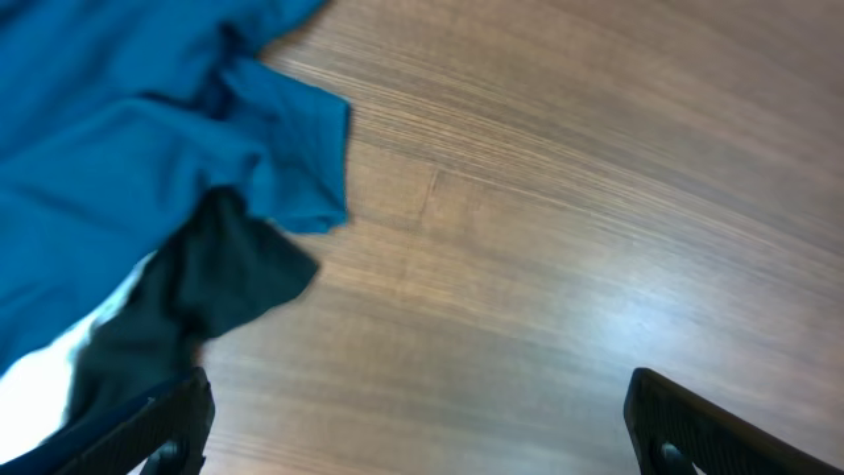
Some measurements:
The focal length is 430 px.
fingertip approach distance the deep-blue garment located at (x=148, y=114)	18 centimeters
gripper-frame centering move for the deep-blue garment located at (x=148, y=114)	left: 16 centimeters and up: 3 centimeters
